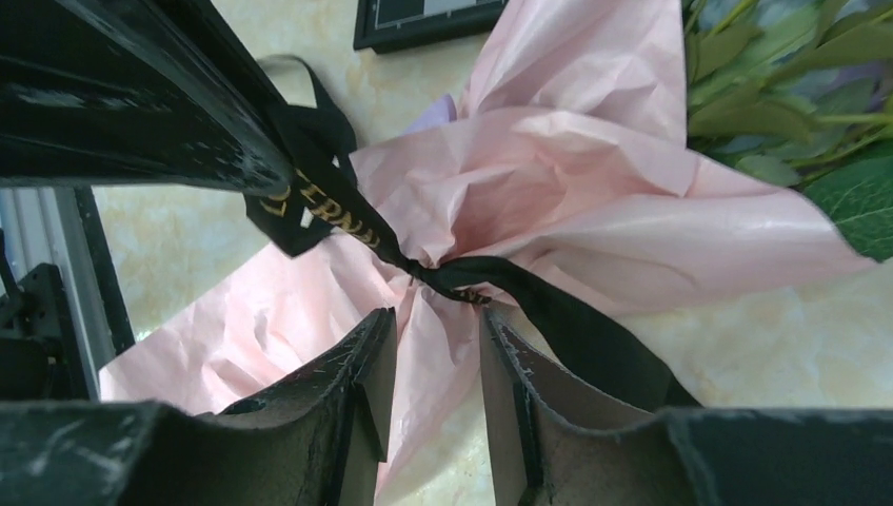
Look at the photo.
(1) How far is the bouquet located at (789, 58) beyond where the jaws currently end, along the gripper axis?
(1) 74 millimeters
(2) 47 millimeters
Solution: (1) 74 millimeters
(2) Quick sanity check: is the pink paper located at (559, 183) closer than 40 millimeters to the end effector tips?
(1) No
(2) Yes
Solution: (1) No
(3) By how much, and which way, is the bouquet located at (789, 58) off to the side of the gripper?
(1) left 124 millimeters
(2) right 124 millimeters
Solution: (2) right 124 millimeters
